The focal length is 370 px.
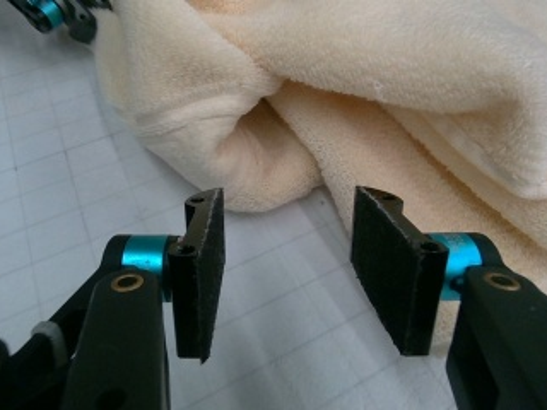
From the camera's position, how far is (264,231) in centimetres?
15.9

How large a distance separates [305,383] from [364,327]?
3.0 centimetres

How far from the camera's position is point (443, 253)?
0.074 m

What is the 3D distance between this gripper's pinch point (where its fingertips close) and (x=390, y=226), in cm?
3.6

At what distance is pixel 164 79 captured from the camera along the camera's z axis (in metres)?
0.142

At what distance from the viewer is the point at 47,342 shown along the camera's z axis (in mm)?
59

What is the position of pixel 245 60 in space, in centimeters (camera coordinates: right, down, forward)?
(-1.1, -5.5, 14.0)

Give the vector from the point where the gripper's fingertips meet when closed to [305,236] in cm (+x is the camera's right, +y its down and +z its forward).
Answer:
(1.1, 0.7, 4.6)

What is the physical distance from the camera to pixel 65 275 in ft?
0.468

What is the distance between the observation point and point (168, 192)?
0.550ft

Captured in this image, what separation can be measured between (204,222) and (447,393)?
0.104 meters

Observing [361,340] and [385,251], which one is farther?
[361,340]

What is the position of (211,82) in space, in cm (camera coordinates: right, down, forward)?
(-2.4, -4.7, 14.1)

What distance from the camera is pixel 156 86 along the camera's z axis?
142 mm

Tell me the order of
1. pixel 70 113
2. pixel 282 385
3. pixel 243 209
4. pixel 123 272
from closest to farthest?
pixel 123 272 → pixel 282 385 → pixel 243 209 → pixel 70 113

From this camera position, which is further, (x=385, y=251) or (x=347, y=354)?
(x=347, y=354)

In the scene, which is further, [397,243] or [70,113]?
[70,113]

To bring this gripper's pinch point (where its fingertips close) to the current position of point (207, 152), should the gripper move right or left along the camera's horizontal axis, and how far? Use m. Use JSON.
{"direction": "left", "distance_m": 0.028}

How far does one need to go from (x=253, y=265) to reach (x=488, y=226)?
99 millimetres

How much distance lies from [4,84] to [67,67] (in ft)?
0.122

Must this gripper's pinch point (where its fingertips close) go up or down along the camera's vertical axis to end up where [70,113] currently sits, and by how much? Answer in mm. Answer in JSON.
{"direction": "up", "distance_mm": 57}

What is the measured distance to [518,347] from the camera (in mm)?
55

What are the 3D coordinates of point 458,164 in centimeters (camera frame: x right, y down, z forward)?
(7.7, -1.7, 15.9)

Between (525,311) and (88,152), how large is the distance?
0.183 meters

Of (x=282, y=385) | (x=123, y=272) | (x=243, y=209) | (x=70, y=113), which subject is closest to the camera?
(x=123, y=272)

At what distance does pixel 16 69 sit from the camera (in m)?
0.218
